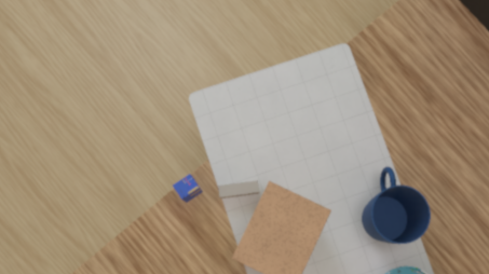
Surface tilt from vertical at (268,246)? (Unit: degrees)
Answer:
90 degrees
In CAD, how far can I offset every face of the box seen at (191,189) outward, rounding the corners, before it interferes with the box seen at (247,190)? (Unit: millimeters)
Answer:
30 mm
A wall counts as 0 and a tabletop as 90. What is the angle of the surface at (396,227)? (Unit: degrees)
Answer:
89 degrees
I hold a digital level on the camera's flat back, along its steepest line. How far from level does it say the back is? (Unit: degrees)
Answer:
12 degrees
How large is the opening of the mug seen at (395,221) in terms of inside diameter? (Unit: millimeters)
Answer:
91 mm
